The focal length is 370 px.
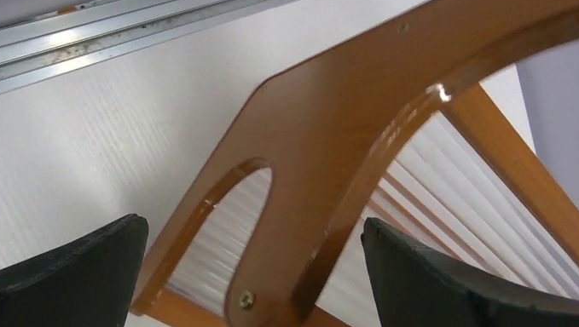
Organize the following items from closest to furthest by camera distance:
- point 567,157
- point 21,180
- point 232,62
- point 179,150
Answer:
1. point 21,180
2. point 179,150
3. point 232,62
4. point 567,157

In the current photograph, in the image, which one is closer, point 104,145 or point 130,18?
point 104,145

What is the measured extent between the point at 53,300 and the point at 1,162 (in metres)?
0.18

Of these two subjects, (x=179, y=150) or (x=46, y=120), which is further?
(x=179, y=150)

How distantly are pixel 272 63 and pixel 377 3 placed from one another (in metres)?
0.14

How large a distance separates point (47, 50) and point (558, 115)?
0.54m

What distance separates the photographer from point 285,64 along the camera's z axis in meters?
0.31

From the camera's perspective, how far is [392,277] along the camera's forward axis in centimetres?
11.4

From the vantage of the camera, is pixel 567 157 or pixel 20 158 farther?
pixel 567 157

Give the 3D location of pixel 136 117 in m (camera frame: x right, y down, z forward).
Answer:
(-0.107, -0.032, 0.253)

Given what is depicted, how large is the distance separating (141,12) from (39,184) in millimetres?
145

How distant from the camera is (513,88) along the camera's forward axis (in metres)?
0.48

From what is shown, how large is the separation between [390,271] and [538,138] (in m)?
0.48

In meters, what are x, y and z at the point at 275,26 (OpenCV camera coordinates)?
(-0.012, -0.113, 0.310)

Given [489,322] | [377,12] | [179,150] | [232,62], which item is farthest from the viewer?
[377,12]

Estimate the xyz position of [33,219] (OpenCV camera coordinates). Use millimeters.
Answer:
(-162, 35, 219)

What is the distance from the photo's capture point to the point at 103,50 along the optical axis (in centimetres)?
24.9

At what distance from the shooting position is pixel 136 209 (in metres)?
0.25

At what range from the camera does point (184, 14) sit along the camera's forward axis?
0.28m

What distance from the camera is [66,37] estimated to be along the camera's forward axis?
9.70 inches

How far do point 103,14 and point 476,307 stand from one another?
29.2 cm

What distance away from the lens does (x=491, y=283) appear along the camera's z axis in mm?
82

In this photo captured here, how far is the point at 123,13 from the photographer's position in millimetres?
270
